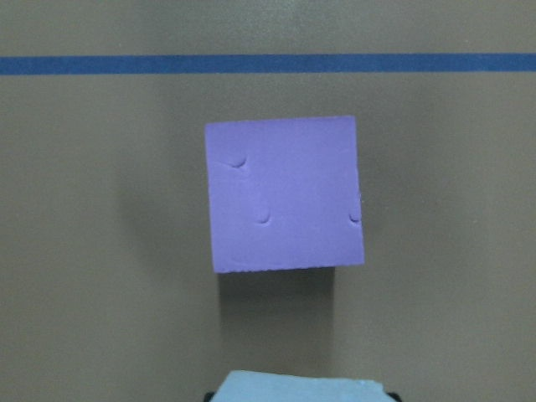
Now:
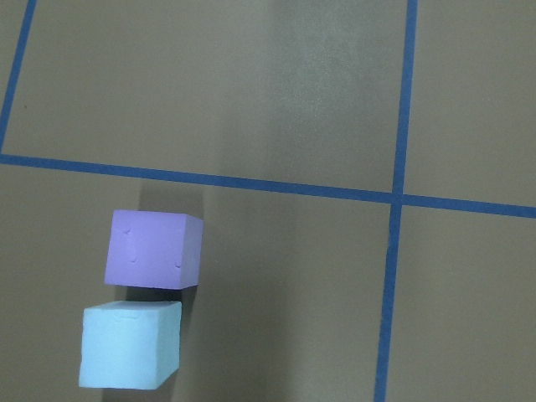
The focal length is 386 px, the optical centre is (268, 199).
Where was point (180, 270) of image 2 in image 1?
[360, 228]
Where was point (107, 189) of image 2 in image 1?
[150, 100]
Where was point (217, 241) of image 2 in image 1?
[359, 168]
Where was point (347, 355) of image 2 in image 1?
out of view
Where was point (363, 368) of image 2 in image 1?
out of view
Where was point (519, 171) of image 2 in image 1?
out of view
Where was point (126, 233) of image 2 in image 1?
[240, 167]
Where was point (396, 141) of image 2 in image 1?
out of view
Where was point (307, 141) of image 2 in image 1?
out of view
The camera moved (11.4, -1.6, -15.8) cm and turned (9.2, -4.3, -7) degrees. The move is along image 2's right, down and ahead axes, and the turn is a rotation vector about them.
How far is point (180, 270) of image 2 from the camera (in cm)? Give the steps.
In image 1: (360, 228)
Lens distortion: small
Corrected for the turn = (360, 228) rotated by (-9.2, 4.3, 7) degrees = (386, 306)
Disparity in x = 386 - 180 = 206 px
Pixels from centre = 386 - 268 = 118 px
Depth = (focal length · move right - pixels from centre · move ahead) / disparity = (386 · 11.4 - 118 · (-15.8)) / 206 = (4400.4 - (-1864.4)) / 206 = 6264.8 / 206 = 30.4 cm
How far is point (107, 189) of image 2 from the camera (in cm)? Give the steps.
In image 1: (150, 100)
Lens distortion: small
Corrected for the turn = (150, 100) rotated by (-9.2, 4.3, 7) degrees = (193, 154)
Disparity in x = 193 - 107 = 86 px
Pixels from centre = 193 - 268 = -75 px
Depth = (focal length · move right - pixels from centre · move ahead) / disparity = (386 · 11.4 - (-75) · (-15.8)) / 86 = (4400.4 - 1185) / 86 = 3215.4 / 86 = 37.4 cm
